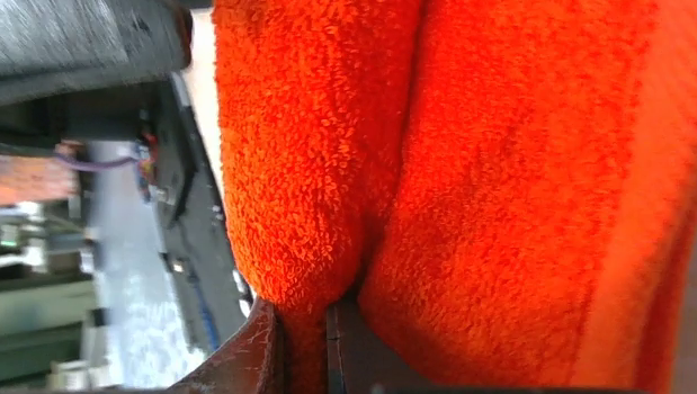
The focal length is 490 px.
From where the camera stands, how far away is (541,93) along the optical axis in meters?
0.093

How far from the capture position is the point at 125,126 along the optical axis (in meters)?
0.350

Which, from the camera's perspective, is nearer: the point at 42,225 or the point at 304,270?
the point at 304,270

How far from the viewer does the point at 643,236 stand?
0.083m

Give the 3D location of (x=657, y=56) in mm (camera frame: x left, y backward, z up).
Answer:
(-50, -81, 22)

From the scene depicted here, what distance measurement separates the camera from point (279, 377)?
78 millimetres

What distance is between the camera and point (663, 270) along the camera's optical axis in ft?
0.272

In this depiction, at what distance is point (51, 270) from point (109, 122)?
374.8cm

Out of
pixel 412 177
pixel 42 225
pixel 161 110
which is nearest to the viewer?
pixel 412 177

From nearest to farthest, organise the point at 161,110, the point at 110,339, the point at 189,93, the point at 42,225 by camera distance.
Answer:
the point at 189,93 → the point at 161,110 → the point at 110,339 → the point at 42,225

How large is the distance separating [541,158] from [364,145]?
36 mm

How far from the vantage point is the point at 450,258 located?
104 millimetres

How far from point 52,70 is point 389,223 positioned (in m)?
0.078

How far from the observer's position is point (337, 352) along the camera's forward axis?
9.1 centimetres

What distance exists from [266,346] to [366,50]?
0.209 ft

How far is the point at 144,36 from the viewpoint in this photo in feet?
0.299

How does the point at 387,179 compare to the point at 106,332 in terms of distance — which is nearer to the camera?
the point at 387,179

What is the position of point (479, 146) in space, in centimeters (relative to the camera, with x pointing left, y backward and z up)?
(-2.6, -10.0, 1.0)

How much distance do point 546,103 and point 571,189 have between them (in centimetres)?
1.7

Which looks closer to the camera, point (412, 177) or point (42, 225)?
point (412, 177)

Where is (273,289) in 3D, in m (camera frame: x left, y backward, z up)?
(0.019, -0.118, -0.023)

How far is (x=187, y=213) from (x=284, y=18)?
0.247m

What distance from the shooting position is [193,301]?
32.2cm
